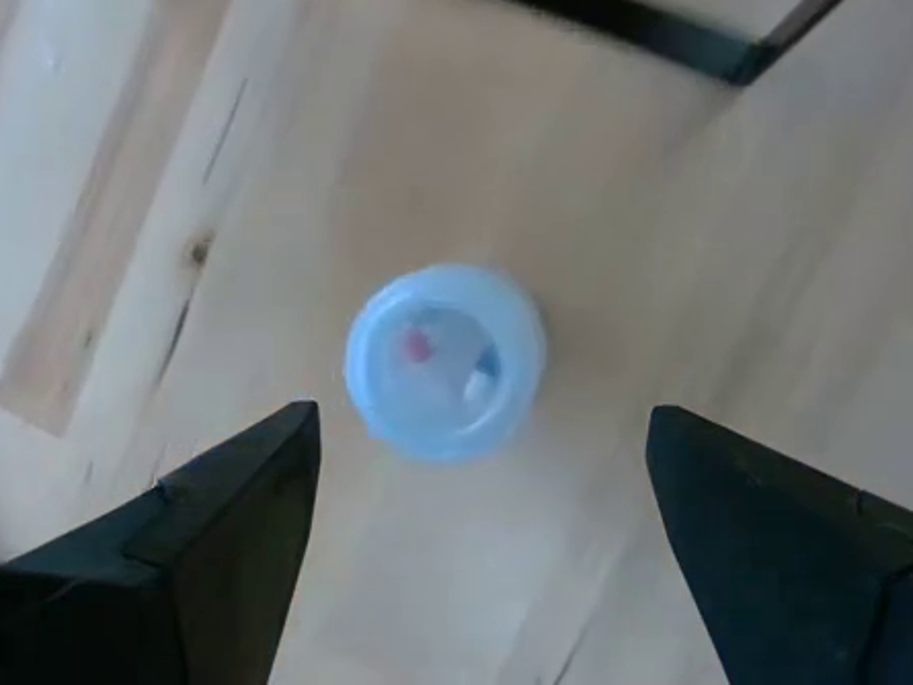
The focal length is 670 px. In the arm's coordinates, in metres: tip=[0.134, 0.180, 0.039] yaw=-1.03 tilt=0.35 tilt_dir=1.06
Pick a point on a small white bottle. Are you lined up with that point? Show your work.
Small white bottle: pixel (448, 357)
Spot straight below the gripper: (518, 392)
Gap right in the picture ≈ -0.017 m
Gap up in the picture ≈ 0.008 m
Picture right, in the arm's axes = (cos(yaw), sin(yaw)) = (cos(-1.03), sin(-1.03)) = (0.515, -0.857)
Picture up, in the arm's axes = (-sin(yaw), cos(yaw)) = (0.857, 0.515)
Move = gap right × picture right + gap up × picture up = -0.017 × (0.515, -0.857) + 0.008 × (0.857, 0.515) = (-0.002, 0.019) m
Goal = tip + move = (0.134, 0.180) + (-0.002, 0.019) = (0.132, 0.199) m
Distance to move = √((-0.002)² + 0.019²) = 0.019 m
Lined up (within 0.02 m)? 0.019 < 0.02, so yes
